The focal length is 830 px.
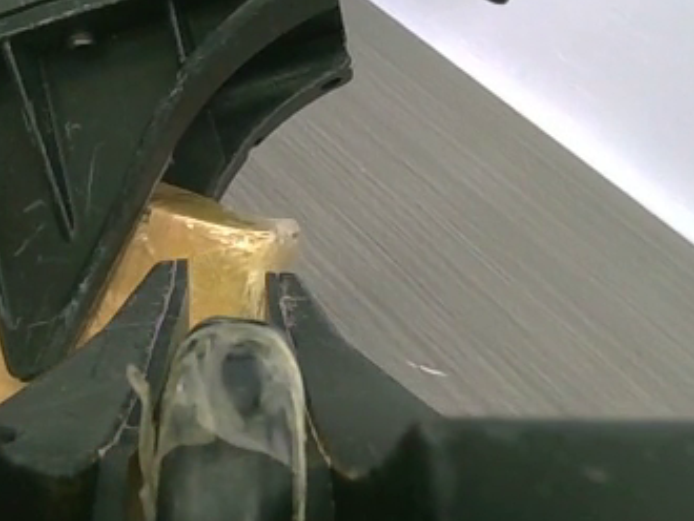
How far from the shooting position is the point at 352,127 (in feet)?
2.064

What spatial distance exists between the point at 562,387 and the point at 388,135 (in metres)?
0.238

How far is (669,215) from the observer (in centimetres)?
72.2

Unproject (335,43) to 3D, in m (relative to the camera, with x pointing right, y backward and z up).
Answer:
(-0.003, -0.209, 0.056)

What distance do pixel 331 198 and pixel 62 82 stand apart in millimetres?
374

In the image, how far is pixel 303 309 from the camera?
0.123 metres

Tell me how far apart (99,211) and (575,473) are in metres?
0.161

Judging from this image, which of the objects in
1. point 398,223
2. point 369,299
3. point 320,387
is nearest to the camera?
point 320,387

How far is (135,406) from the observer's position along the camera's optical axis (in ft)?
0.276

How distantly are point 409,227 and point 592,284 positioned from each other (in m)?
0.137

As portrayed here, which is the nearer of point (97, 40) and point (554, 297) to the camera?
point (97, 40)

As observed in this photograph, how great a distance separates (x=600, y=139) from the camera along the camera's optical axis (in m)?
0.748

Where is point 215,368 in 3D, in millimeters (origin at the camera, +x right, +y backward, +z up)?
(-15, -96, -12)

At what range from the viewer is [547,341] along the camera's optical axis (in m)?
0.531

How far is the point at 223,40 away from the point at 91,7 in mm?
30

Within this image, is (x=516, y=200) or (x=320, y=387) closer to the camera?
(x=320, y=387)

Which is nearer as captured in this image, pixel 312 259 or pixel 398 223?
pixel 312 259

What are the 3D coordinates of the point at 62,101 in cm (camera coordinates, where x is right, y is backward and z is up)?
(-6.6, -18.1, 3.6)

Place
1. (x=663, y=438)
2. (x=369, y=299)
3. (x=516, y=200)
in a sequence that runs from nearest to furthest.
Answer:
(x=663, y=438), (x=369, y=299), (x=516, y=200)

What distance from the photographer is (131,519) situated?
0.226 feet

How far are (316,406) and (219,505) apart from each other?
1.4cm

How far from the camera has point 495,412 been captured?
1.527ft

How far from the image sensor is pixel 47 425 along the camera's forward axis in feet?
0.251
